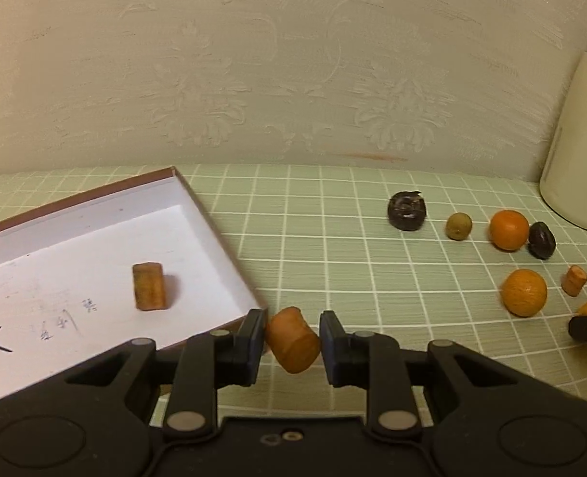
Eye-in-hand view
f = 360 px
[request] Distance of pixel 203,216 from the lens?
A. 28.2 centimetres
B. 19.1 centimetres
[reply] A.
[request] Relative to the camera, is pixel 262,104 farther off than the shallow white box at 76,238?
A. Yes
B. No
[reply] A.
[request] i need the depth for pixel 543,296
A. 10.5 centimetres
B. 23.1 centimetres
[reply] B.
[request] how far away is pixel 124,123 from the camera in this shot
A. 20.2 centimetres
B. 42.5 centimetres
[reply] B.
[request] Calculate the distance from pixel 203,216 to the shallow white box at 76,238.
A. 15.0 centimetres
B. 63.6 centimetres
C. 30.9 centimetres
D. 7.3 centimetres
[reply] A.
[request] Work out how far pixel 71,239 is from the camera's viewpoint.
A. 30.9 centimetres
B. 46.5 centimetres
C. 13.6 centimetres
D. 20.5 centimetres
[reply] A.
